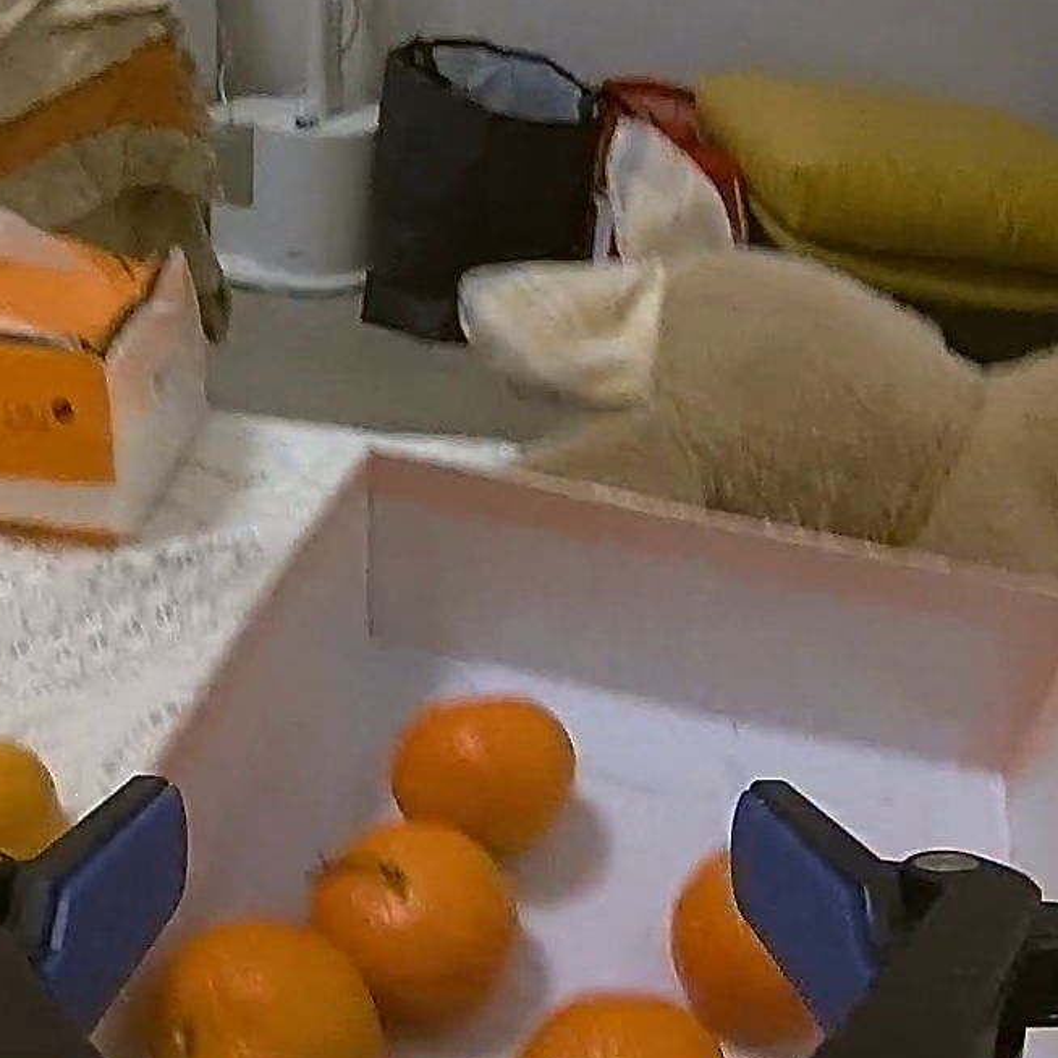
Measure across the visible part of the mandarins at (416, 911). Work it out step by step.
Actual size ~ 4.4 cm
Endpoints: (362, 838), (486, 1006)
Apparent size = sqrt((486 - 362)**2 + (1006 - 838)**2) = 209 px
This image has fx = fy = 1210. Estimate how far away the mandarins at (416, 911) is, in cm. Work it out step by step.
Depth = focal length * actual size / apparent size = 1210 * 4.4 / 209 = 25.5 cm
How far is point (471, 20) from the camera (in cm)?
171.0
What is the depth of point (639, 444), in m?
0.319
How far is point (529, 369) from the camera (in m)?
0.330
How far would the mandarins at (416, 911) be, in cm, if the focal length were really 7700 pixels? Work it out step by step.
Depth = focal length * actual size / apparent size = 7700 * 4.4 / 209 = 162.1 cm
